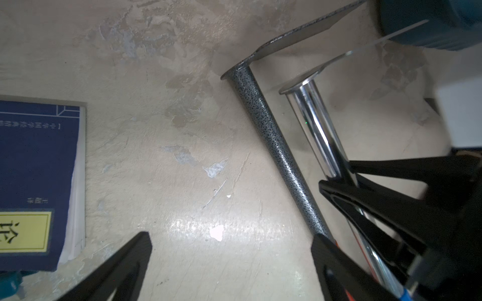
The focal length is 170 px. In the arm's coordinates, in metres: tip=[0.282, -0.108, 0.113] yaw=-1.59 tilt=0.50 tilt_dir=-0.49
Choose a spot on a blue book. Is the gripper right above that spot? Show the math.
Blue book: at (42, 131)
Spot straight below the gripper: (213, 192)
Gap right in the image ≈ -0.145 m
Gap up in the image ≈ 0.062 m
Image right, in the arm's axes = (cos(yaw), sin(yaw)) = (cos(-1.59), sin(-1.59)) = (-0.019, -1.000)
Image up, in the arm's axes = (-sin(yaw), cos(yaw)) = (1.000, -0.019)
Move = gap right * image right + gap up * image up = -0.145 * (-0.019, -1.000) + 0.062 * (1.000, -0.019) = (0.065, 0.144) m
Goal = tip + move = (0.282, -0.108) + (0.065, 0.144) = (0.347, 0.036) m
Length of the move = sqrt(0.065^2 + 0.144^2) = 0.158 m
Lined up (within 0.02 m)? 0.158 >= 0.02, so no
